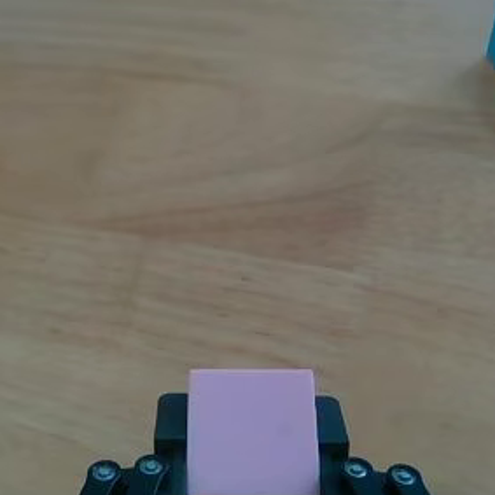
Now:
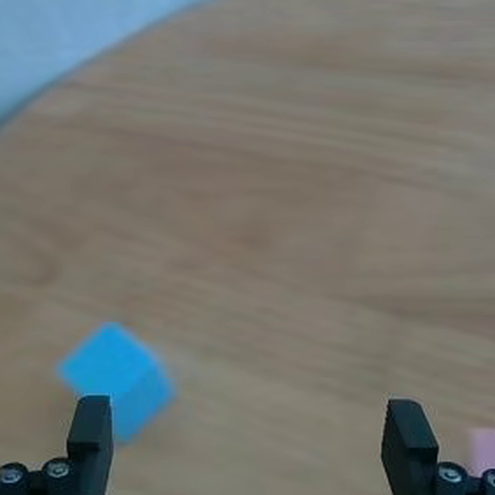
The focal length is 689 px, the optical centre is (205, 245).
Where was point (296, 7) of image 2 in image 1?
out of view
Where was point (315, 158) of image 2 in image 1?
[60, 60]
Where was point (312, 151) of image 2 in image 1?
[56, 52]
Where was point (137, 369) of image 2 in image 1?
out of view
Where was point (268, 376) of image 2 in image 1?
out of view
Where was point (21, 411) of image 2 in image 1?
out of view
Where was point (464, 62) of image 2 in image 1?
out of view
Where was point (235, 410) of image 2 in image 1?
out of view
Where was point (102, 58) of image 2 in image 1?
out of view
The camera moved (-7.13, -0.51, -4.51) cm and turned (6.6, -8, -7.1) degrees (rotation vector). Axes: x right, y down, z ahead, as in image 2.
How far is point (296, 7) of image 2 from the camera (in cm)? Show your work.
Match in image 1: out of view, so can't triangulate
Depth ~ 45.9 cm
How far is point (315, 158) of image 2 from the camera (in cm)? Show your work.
Match in image 1: (60, 60)
Lens distortion: small
With the camera's turn undone = (60, 60) rotated by (-6.6, 8, 7.1) degrees = (178, 135)
Shift in x = 178 - 315 = -137 px
Pixels from centre = 178 - 205 = -27 px
Depth = (focal length * move right - pixels from centre * move ahead) / shift = (689 * (-7.13) - (-27) * (-4.51)) / (-137) = (-4912.57 - 121.77) / (-137) = -5034.34 / (-137) = 36.7 cm
